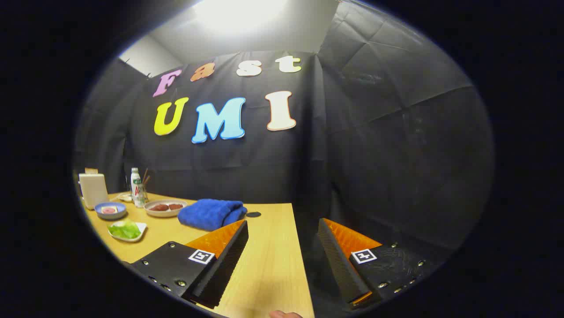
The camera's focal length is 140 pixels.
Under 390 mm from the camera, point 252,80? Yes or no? no
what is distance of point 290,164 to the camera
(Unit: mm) 617
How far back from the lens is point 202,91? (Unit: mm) 601
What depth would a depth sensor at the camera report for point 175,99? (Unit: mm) 584
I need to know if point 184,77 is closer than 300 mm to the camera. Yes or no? no
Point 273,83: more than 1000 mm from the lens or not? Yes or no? no
